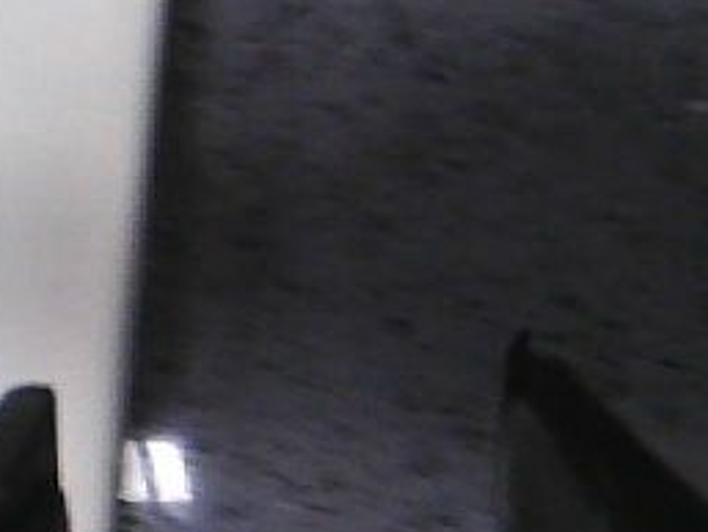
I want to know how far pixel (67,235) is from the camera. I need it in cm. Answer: 19.4
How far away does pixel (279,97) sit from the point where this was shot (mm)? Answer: 195
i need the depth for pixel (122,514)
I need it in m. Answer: 0.201
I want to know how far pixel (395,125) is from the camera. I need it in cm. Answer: 19.7
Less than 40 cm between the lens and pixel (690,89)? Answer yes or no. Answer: Yes
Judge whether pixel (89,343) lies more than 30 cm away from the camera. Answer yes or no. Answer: No
